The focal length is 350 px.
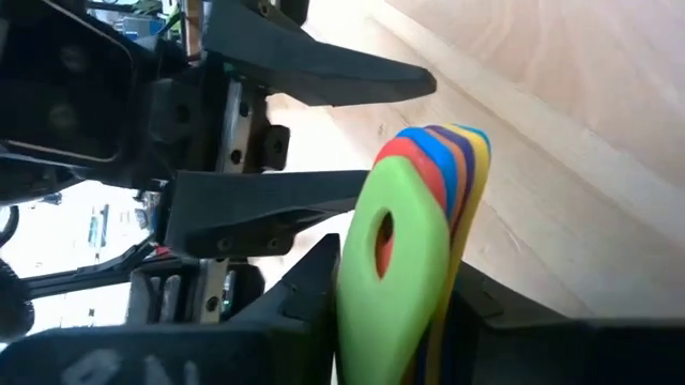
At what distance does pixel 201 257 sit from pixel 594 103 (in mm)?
136

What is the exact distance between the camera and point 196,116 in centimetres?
13.2

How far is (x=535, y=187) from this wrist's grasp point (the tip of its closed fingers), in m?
0.065

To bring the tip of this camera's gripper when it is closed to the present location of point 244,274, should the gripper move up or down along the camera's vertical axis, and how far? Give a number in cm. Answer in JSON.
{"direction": "down", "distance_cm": 2.1}

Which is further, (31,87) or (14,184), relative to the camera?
(14,184)

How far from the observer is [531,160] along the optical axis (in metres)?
0.124

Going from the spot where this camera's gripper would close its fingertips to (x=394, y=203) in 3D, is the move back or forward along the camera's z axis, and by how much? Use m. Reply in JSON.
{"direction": "back", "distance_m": 0.044}

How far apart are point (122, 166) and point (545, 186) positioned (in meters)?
0.153

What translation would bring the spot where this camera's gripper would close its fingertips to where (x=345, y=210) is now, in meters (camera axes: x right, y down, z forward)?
(-0.009, -0.012, 0.007)

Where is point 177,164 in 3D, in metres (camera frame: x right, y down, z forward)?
(-0.063, -0.011, 0.132)

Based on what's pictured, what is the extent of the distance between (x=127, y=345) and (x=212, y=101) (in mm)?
119

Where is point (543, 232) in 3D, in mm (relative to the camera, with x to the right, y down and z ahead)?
(73, 15, 123)

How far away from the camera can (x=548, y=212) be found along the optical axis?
120mm

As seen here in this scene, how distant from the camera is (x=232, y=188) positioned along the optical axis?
0.389 ft

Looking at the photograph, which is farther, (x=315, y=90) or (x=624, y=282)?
(x=315, y=90)

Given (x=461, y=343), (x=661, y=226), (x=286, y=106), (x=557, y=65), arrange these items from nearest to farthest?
(x=461, y=343)
(x=661, y=226)
(x=557, y=65)
(x=286, y=106)

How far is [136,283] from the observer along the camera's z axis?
12.4 centimetres

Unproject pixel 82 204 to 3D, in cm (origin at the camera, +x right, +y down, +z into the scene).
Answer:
(-263.3, 13.1, 347.1)

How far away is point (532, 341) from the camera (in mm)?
49

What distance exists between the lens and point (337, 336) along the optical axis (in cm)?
7.6

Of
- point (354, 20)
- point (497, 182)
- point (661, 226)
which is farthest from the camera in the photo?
point (354, 20)

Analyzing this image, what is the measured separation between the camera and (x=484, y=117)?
0.142 metres

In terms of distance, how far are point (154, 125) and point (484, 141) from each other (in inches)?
4.39

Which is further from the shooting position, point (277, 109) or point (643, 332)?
point (277, 109)

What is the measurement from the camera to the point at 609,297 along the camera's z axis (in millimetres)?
105

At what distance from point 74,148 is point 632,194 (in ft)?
0.562

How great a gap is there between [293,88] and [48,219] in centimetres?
431.9
